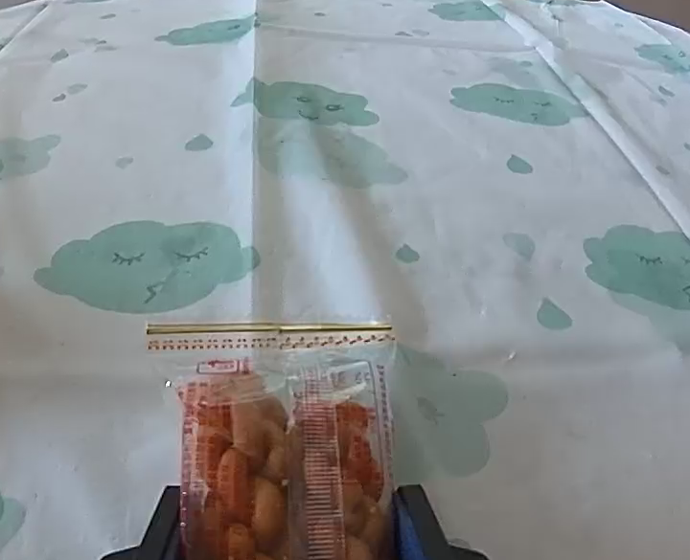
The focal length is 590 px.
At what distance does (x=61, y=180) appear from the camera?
0.215 m

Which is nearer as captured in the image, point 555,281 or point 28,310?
point 28,310

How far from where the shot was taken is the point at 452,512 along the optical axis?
12.6 cm

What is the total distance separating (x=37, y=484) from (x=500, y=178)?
19.3cm

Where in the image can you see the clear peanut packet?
(286,526)

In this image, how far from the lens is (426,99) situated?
27.3 cm

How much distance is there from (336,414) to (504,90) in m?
0.229

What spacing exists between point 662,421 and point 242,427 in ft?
0.383

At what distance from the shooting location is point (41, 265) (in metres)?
0.178

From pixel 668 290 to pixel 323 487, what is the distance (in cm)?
14.8

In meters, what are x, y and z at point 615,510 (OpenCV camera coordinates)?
(0.069, 0.055, 0.127)

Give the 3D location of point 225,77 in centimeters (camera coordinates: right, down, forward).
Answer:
(-5.8, -10.4, 28.3)

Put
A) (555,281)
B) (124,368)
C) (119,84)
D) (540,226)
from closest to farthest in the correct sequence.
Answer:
(124,368)
(555,281)
(540,226)
(119,84)

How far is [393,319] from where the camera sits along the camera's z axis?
16.8 centimetres

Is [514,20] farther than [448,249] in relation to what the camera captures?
Yes

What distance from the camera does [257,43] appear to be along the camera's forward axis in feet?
1.028

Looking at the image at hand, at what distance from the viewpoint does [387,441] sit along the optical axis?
119 millimetres

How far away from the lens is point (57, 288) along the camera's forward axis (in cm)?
17.1
